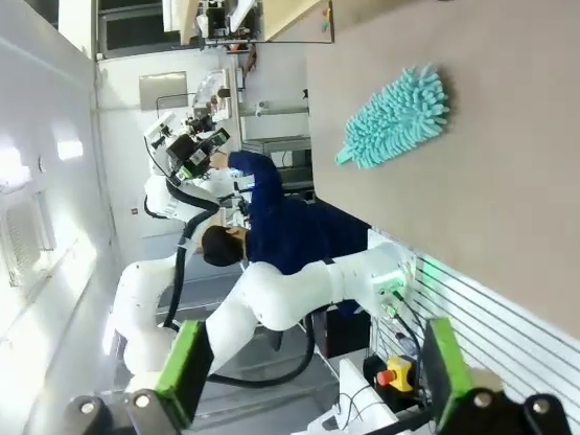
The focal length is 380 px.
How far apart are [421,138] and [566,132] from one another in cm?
24.7

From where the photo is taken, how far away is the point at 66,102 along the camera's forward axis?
10.089 ft

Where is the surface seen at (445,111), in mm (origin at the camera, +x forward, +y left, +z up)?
(475, -211, 146)

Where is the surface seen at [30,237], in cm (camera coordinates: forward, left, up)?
(225.9, 184.4, -13.2)

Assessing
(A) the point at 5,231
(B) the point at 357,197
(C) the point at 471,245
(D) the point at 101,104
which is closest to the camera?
(C) the point at 471,245

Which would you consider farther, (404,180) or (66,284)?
(66,284)

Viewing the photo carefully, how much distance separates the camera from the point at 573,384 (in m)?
0.360

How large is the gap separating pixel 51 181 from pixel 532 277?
10.740 feet

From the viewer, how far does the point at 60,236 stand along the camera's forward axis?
2770 mm

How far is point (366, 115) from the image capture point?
0.680m

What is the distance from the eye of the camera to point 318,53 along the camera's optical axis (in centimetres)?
84.5

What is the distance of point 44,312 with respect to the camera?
2271mm

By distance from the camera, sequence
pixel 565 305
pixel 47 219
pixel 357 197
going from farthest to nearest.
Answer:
pixel 47 219 → pixel 357 197 → pixel 565 305

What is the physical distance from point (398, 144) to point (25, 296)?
99.82 inches

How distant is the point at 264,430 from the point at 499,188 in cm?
304.2

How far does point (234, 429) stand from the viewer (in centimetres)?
284.8

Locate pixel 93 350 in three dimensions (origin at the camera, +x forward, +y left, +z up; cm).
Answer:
(292.2, 175.7, -116.9)

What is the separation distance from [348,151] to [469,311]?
39.7 cm

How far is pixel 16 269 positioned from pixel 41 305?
367 millimetres

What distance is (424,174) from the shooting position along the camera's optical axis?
1.780 ft

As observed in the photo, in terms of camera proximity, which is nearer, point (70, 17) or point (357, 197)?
point (357, 197)

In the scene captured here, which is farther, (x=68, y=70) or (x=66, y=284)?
(x=68, y=70)

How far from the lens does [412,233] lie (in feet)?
1.959
